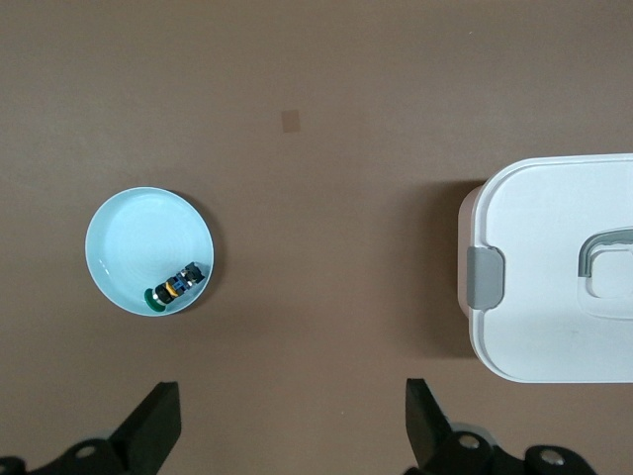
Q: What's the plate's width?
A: 7.3 inches
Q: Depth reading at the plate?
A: 21.9 inches
